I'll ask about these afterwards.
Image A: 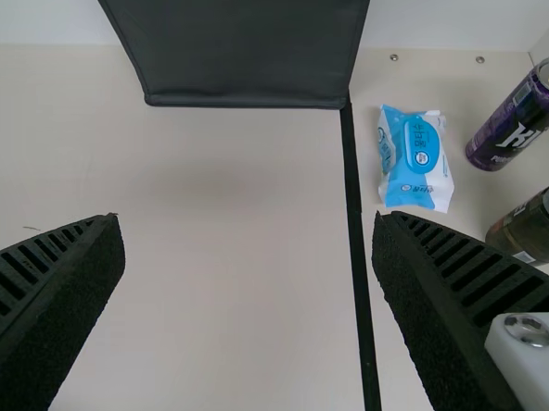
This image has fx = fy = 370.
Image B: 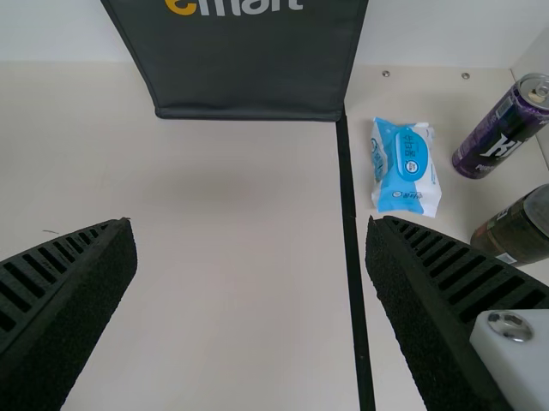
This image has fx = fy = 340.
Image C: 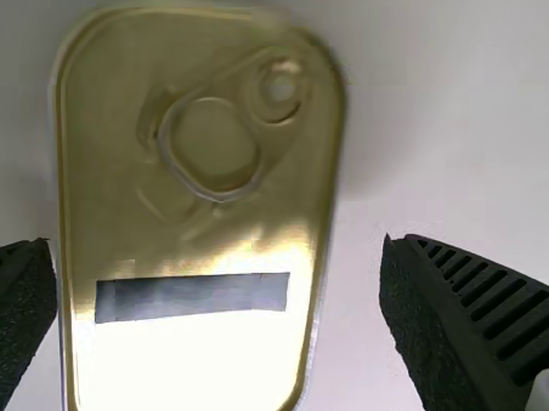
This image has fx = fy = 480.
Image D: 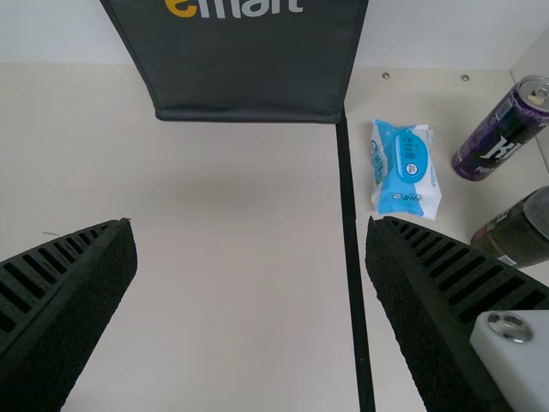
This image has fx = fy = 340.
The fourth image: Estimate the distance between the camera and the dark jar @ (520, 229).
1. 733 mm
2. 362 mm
2.
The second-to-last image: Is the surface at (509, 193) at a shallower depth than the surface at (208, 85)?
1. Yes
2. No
2.
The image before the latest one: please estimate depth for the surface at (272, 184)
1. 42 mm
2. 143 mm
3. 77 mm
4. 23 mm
2.
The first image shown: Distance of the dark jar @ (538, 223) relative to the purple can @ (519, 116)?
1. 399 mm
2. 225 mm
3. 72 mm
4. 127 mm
4.
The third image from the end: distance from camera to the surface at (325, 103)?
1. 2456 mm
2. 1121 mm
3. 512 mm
3.
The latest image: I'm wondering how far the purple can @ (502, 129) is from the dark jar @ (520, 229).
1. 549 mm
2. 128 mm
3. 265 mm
2.
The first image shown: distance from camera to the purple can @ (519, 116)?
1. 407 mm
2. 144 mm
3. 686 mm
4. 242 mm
1.
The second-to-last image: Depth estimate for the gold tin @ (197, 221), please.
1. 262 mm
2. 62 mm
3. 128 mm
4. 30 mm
3.
